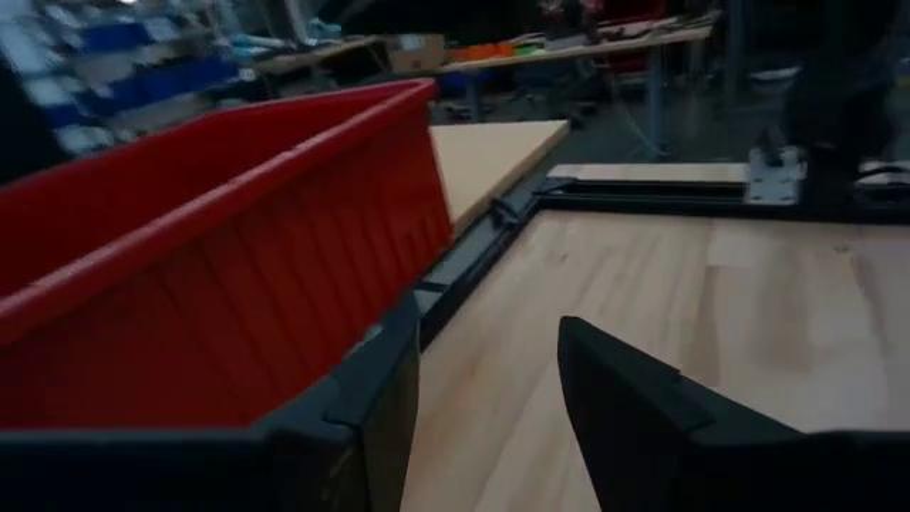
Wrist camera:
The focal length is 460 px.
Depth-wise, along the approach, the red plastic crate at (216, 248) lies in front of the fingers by 20.2 centimeters.
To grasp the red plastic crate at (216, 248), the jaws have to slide left.
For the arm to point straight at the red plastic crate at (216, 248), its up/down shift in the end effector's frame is 4.4 centimeters down.
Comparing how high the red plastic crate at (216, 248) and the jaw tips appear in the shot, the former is higher.
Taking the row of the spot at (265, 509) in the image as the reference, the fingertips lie above it.
